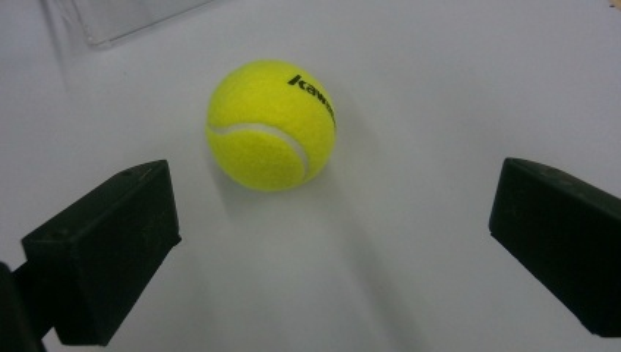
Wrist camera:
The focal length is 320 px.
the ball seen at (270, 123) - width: 5.9 centimetres
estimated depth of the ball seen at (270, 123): 13.5 centimetres
